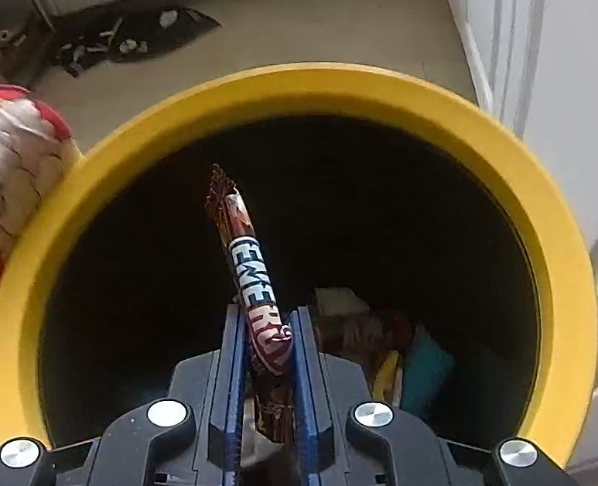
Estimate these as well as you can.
estimated depth of the surface at (135, 330):
29.2 cm
additional distance the surface at (435, 30) beyond the surface at (507, 135):
85.9 cm
camera-to-surface at (524, 237) distance:
19.1 cm
sensor-to-surface at (290, 46) distance:
114.7 cm
3D distance between the surface at (135, 330) and the surface at (435, 30):
106.0 cm
